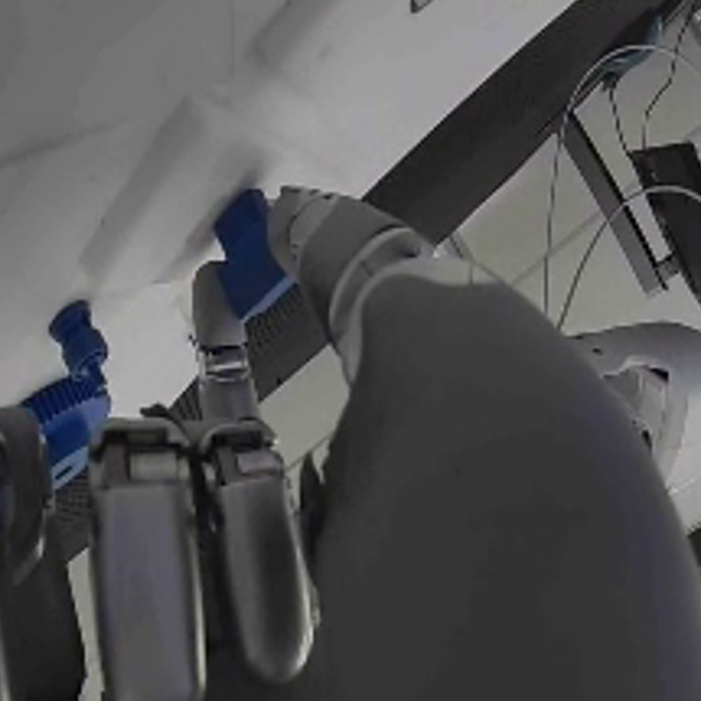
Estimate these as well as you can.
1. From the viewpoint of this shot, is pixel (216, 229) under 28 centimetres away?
yes
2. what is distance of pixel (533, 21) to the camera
18.2 centimetres
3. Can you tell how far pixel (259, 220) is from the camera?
14.1 centimetres
